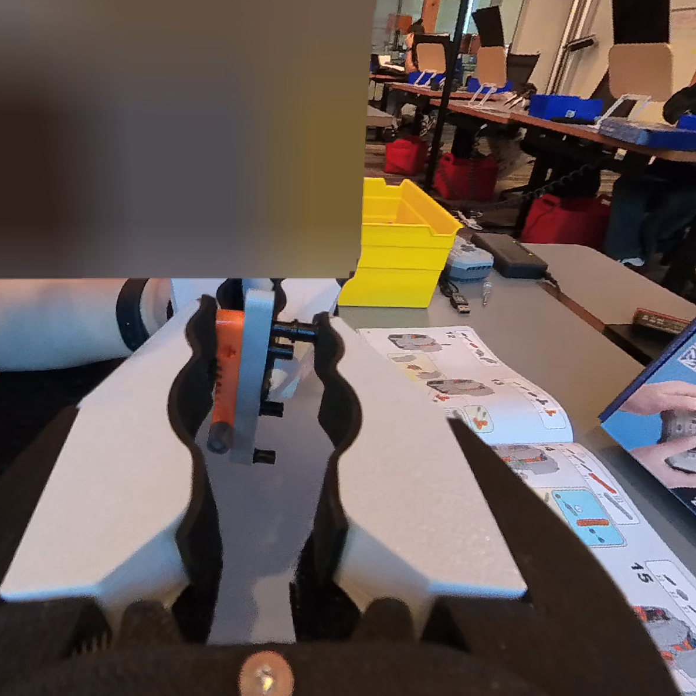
> Do you think the spot at pixel (629, 307) or the spot at pixel (520, 535) is closer to the camera?
The spot at pixel (520, 535)
> Do you think the spot at pixel (458, 615) or the spot at pixel (597, 106) is closer to the camera?
The spot at pixel (458, 615)
> Do you think the spot at pixel (607, 487) or the spot at pixel (656, 240) is closer to the camera?
The spot at pixel (607, 487)
> How far is the spot at pixel (120, 580) to the spot at pixel (597, 106)?
318.9 centimeters
> From where this photo was taken, how far away is the spot at pixel (120, 580)?
5.9 centimeters
> Can you estimate how far the spot at pixel (656, 240) is from the spot at pixel (520, 535)?
294.6 centimeters
